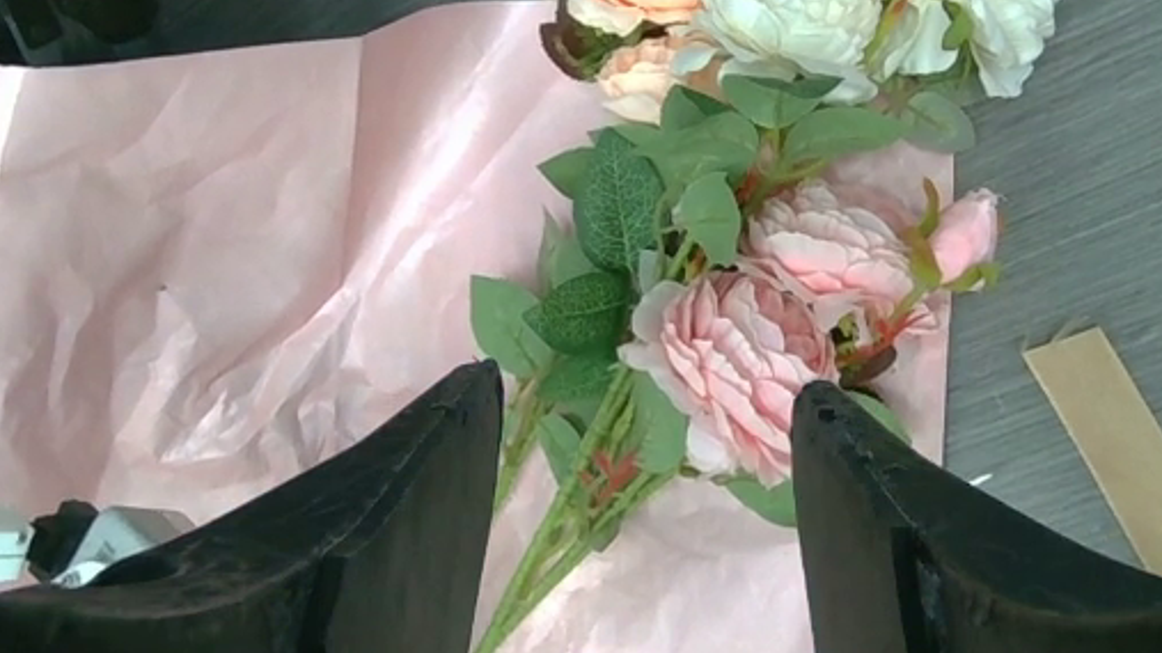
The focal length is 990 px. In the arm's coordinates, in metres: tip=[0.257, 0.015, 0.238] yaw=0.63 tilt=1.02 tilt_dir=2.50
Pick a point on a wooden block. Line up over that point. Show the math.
Wooden block: at (1082, 379)
Spot straight below the gripper: (921, 370)
Gap right in the picture ≈ 0.051 m
Gap up in the picture ≈ -0.003 m
Picture right, in the arm's axes = (cos(yaw), sin(yaw)) = (cos(0.63), sin(0.63)) = (0.808, 0.589)
Picture up, in the arm's axes = (-sin(yaw), cos(yaw)) = (-0.589, 0.808)
Move = gap right × picture right + gap up × picture up = 0.051 × (0.808, 0.589) + (-0.003) × (-0.589, 0.808) = (0.043, 0.028) m
Goal = tip + move = (0.257, 0.015) + (0.043, 0.028) = (0.300, 0.043) m
Length of the move = √(0.043² + 0.028²) = 0.051 m
Lined up already (within 0.02 m)? 0.051 ≥ 0.02, so no
